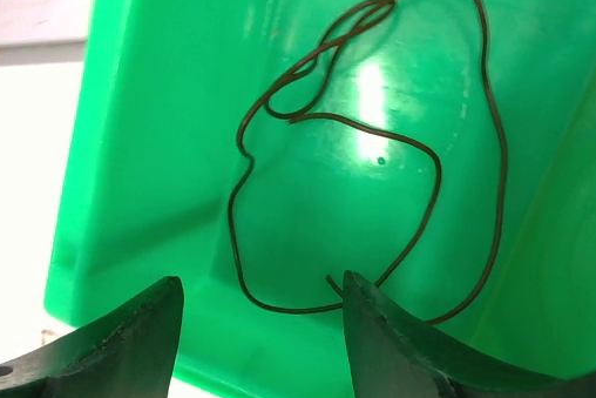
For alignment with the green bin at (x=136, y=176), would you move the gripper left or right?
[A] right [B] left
B
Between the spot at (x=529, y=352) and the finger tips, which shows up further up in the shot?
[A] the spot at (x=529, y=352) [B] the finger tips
B
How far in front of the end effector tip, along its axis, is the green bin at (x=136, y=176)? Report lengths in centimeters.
1.9 centimeters
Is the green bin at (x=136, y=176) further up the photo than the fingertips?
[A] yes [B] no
A
